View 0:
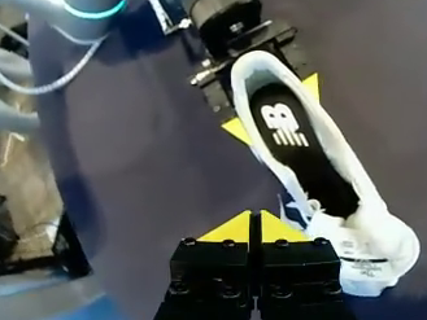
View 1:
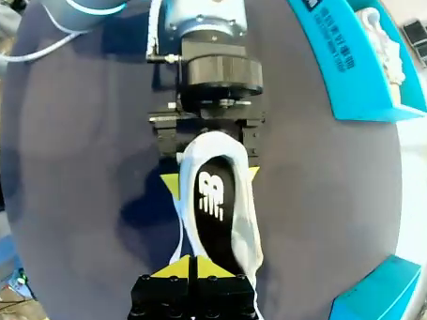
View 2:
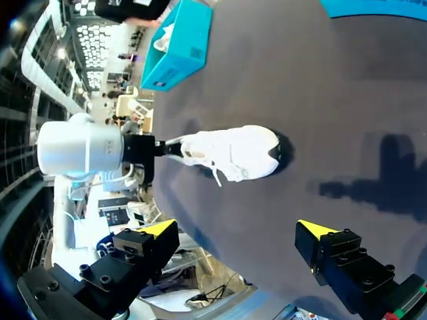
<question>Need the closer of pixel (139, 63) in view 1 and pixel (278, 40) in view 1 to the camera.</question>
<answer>Pixel (139, 63) in view 1.</answer>
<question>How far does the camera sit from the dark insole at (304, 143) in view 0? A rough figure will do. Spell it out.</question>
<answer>Eleven inches.</answer>
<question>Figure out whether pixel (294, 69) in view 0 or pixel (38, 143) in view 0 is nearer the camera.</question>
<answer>Pixel (294, 69) in view 0.</answer>
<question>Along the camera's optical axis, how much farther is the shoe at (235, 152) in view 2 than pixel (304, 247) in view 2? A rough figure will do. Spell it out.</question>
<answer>Eight inches.</answer>
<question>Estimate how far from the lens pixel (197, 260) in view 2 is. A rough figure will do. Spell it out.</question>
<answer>Eighty-eight inches.</answer>
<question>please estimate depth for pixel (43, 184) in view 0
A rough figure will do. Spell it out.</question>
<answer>Fifty-nine inches.</answer>
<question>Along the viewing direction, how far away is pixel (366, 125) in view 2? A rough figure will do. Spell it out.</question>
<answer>Six inches.</answer>
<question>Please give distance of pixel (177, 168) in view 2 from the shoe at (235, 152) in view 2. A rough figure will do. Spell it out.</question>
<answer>Seventeen inches.</answer>
